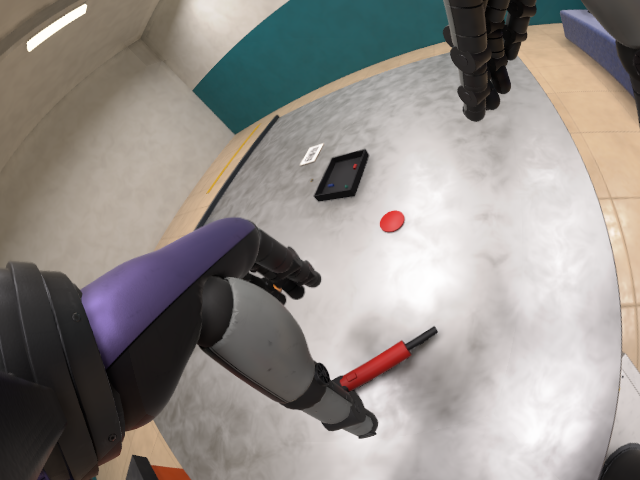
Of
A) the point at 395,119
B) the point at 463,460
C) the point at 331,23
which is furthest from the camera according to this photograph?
the point at 331,23

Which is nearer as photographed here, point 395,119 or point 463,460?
point 463,460

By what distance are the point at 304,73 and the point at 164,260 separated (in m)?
5.483

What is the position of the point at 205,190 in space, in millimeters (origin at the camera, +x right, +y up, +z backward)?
(-2346, 1014, -4854)

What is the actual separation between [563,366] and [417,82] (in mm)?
984

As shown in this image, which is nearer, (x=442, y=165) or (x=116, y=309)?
(x=116, y=309)

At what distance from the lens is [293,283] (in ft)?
1.119

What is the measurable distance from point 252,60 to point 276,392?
19.573 feet

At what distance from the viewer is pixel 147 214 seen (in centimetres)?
490.0

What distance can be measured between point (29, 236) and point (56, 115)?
2612 millimetres

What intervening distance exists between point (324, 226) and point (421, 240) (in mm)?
254

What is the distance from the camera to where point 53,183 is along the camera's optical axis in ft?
10.244

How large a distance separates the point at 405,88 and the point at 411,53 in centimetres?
367.2

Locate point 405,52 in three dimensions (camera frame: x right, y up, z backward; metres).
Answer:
(1.450, 3.180, -3.389)

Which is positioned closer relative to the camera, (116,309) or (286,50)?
(116,309)

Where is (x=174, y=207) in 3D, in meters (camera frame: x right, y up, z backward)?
(-3.463, 0.773, -5.424)

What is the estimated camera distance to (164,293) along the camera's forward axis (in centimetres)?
9.0

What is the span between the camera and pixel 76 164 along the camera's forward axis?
3512mm

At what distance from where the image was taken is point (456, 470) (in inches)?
7.78

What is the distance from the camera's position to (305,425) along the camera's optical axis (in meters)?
0.353

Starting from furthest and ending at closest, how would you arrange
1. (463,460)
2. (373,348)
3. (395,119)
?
(395,119)
(373,348)
(463,460)

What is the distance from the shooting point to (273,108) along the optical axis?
5490 millimetres

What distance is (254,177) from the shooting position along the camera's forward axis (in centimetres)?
111.9
